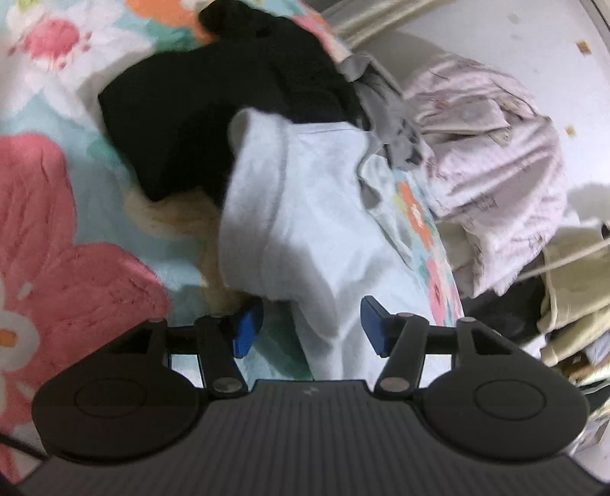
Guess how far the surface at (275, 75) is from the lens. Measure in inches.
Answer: 6.0 inches
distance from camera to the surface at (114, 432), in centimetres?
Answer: 3.8 centimetres
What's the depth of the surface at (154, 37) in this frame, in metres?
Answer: 0.144 metres
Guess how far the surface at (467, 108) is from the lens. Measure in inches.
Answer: 31.0 inches
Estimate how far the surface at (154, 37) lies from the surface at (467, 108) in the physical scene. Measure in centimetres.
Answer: 96.2 centimetres
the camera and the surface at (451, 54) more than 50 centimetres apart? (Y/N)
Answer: Y
